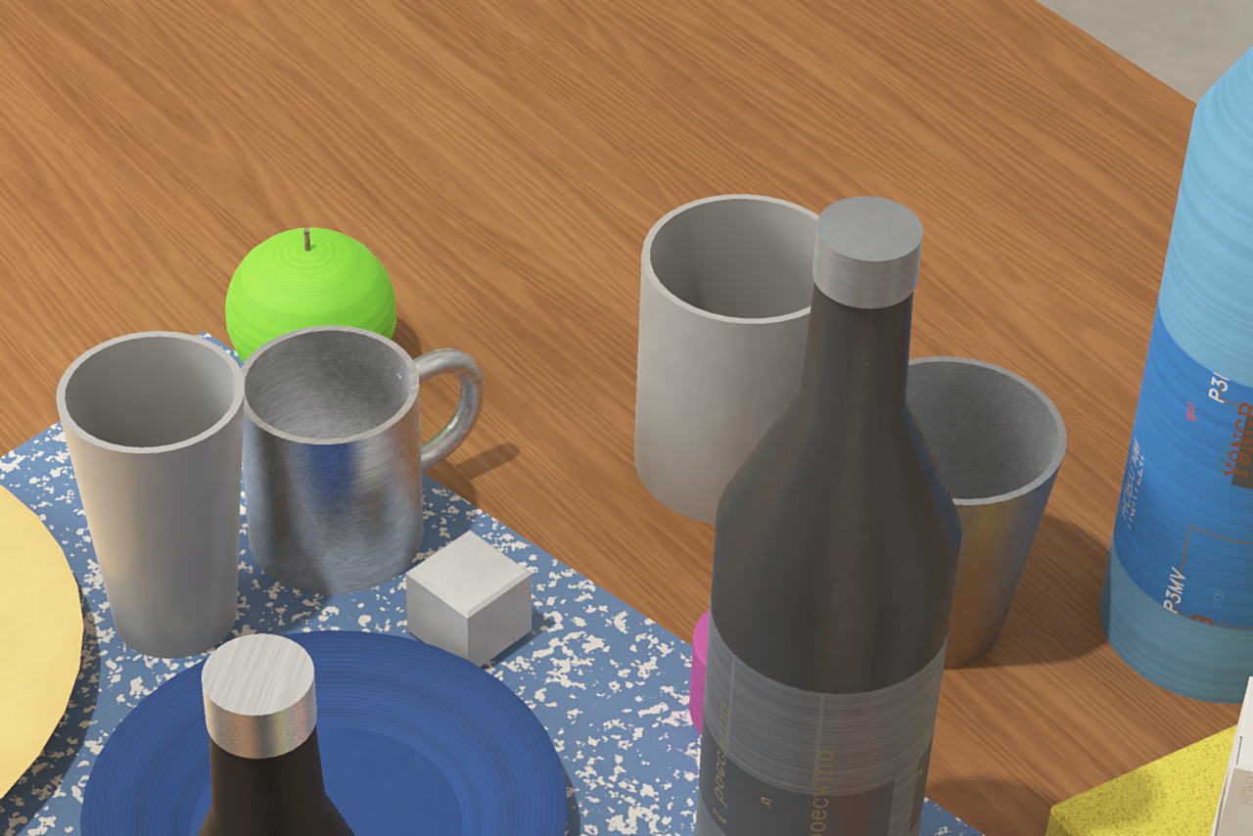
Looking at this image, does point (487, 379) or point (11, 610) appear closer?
point (11, 610)

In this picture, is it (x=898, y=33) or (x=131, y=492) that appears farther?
(x=898, y=33)

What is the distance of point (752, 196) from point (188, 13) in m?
0.401

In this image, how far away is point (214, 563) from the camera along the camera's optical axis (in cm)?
105.9

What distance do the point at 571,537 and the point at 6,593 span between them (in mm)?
222

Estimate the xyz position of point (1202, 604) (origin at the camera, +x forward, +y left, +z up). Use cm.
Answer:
(105.3, -21.3, -6.9)

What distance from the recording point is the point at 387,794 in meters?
1.033

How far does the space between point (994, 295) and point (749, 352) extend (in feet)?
0.700

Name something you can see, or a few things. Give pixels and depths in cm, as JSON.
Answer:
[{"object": "bottle", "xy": [833, 570], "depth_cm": 84.9}, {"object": "block", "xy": [469, 599], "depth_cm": 106.6}]

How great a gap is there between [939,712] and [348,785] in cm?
22.4

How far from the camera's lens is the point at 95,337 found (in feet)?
4.026

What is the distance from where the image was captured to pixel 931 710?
2.986 ft

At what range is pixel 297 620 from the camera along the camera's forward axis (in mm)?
1103

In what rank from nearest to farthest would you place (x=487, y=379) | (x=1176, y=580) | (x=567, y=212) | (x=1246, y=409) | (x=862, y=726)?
1. (x=862, y=726)
2. (x=1246, y=409)
3. (x=1176, y=580)
4. (x=487, y=379)
5. (x=567, y=212)

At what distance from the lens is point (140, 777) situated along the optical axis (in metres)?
1.024

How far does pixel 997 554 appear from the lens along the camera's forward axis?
3.429 feet

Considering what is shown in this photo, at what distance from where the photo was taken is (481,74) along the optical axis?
4.536 feet

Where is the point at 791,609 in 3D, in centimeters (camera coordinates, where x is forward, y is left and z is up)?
(85.7, -5.0, -5.7)
